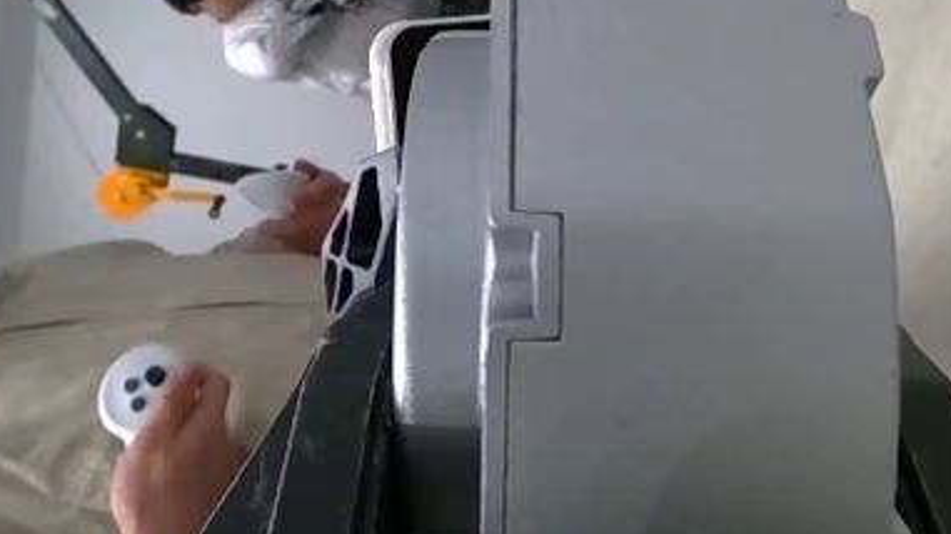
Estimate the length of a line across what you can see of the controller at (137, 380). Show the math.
Real span ≈ 5.3 cm
Endpoints: (105, 428), (161, 345)
Apparent span = √((161 - 105)² + (428 - 345)²) = 100 px
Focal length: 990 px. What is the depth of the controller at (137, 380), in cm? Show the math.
Depth = focal length · real span / apparent span = 990 · 5.3 / 100 = 52.5 cm
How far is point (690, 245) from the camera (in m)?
0.063
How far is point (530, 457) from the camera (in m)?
0.061
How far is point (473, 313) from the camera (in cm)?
7.1
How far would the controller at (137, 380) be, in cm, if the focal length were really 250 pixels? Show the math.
Depth = focal length · real span / apparent span = 250 · 5.3 / 100 = 13.2 cm
